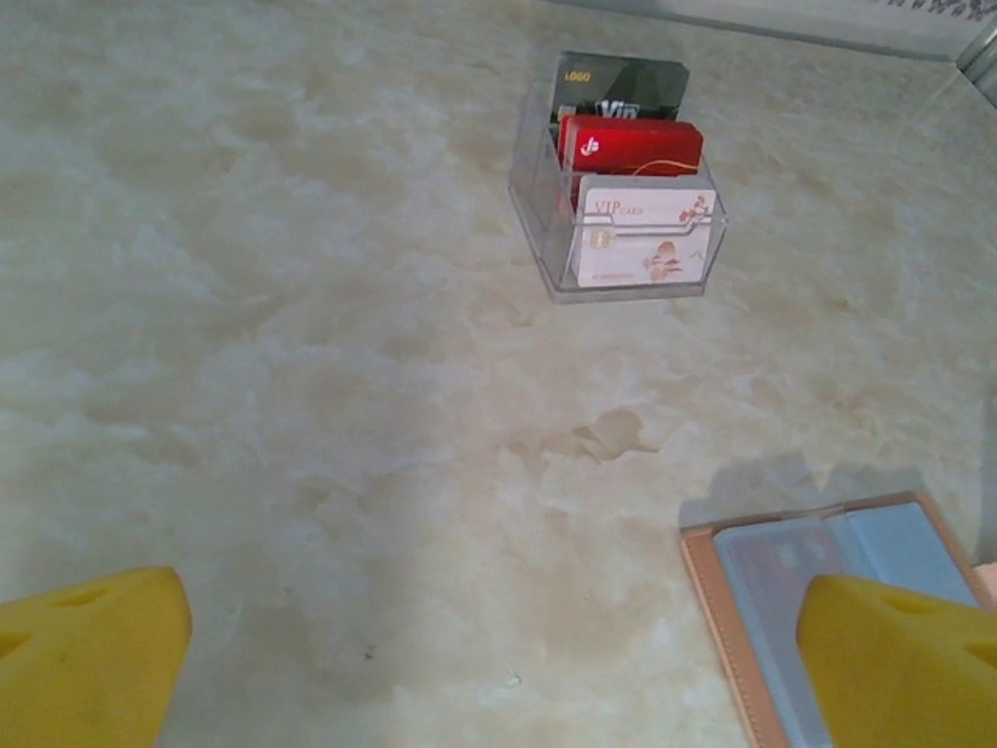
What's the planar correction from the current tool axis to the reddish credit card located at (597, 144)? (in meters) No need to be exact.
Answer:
To line the gripper up with the reddish credit card located at (597, 144) in its own frame, it should move 0.06 m right and 0.04 m up.
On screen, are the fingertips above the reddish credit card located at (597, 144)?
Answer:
No.
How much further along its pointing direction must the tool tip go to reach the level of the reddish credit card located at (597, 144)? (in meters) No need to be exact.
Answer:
Roughly 0.29 m.
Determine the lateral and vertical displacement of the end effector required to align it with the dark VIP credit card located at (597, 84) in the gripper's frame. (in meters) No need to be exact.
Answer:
The gripper should go 0.06 m right and 0.07 m up.
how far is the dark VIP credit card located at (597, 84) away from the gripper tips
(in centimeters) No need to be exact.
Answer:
Looks like 34 cm.
